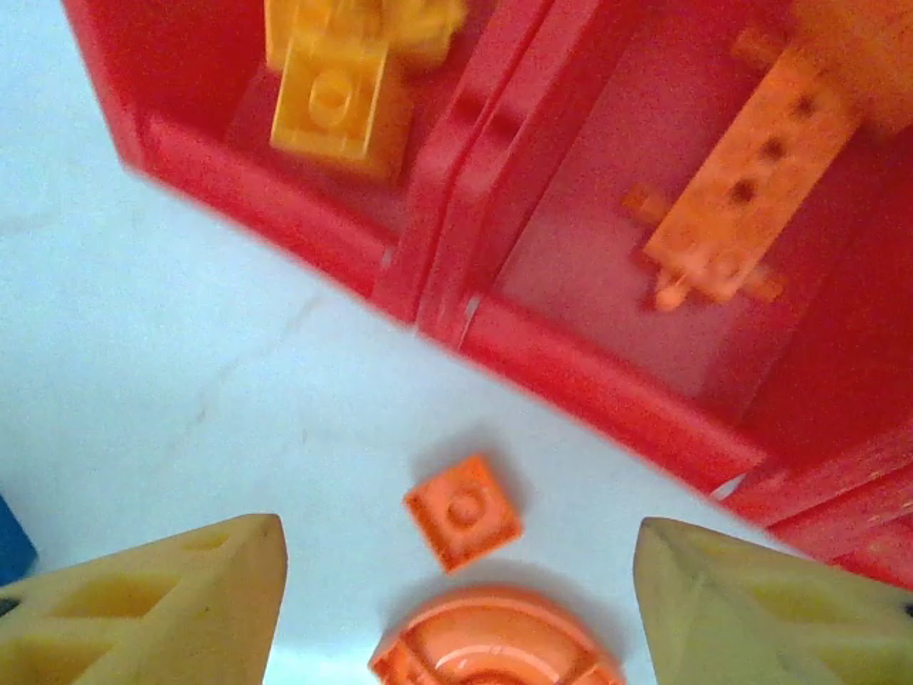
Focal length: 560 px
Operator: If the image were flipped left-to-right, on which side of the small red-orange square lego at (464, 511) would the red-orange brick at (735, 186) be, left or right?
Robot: Left
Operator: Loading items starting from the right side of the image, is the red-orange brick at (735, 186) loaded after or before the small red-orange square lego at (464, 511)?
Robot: Before
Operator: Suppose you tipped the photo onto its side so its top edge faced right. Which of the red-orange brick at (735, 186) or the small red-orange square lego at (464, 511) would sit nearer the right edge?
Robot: The red-orange brick
